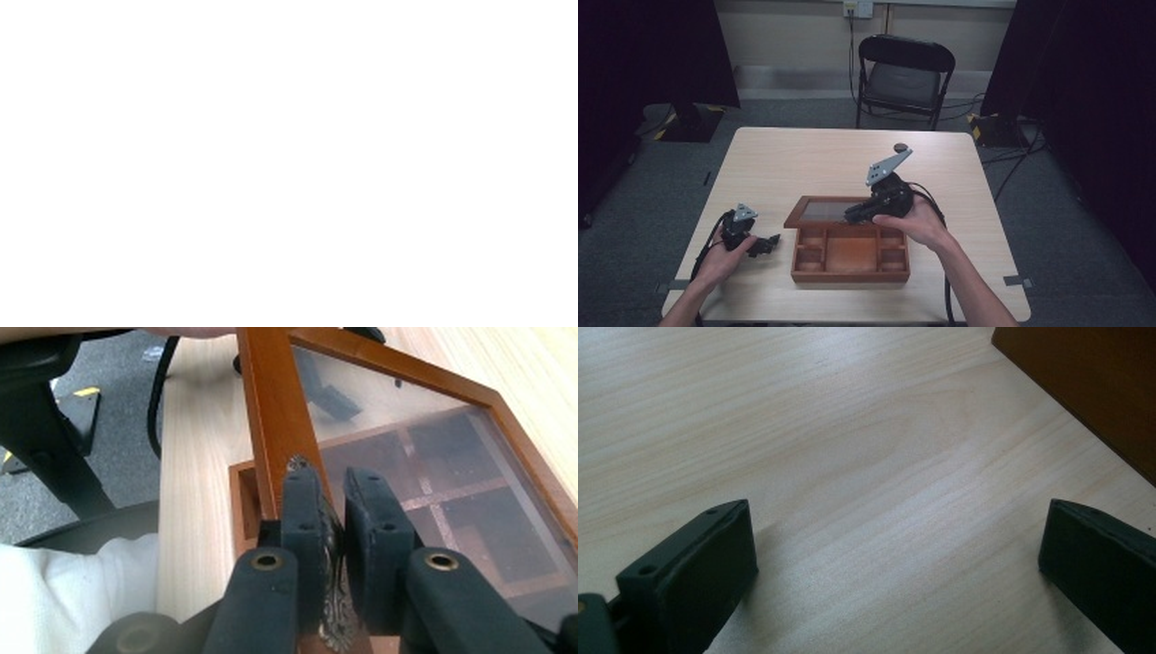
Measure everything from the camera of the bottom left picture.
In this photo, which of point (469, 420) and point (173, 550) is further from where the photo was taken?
point (173, 550)

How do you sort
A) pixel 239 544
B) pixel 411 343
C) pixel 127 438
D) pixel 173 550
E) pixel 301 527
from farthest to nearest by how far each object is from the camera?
pixel 127 438 > pixel 411 343 > pixel 173 550 > pixel 239 544 > pixel 301 527

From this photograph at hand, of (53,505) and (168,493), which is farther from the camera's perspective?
(53,505)

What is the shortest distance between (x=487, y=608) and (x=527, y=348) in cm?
38.7

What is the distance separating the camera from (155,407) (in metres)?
0.46

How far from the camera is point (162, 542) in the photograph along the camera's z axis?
0.33 m

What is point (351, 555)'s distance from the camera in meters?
0.09

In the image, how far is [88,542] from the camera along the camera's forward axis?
511mm

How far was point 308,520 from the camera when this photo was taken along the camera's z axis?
0.269 feet

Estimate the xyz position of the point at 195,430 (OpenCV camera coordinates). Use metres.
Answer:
(-0.094, -0.060, 0.386)

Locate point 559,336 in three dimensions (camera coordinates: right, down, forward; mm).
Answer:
(257, -146, 355)

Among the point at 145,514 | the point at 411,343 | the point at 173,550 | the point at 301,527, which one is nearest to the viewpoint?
the point at 301,527

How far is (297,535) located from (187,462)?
30.6cm

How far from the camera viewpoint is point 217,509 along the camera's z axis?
33.3 centimetres

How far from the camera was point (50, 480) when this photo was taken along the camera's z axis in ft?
1.64

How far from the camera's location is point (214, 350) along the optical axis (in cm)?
44.6

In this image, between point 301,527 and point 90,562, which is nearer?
point 301,527

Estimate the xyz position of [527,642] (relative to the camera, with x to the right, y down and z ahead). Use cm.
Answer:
(3.3, 2.1, 5.3)

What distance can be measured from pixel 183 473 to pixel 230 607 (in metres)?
0.31

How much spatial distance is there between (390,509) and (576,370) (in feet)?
1.17

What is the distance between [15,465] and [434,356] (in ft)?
4.86

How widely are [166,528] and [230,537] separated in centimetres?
6.0

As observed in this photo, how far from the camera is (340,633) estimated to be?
0.317 feet
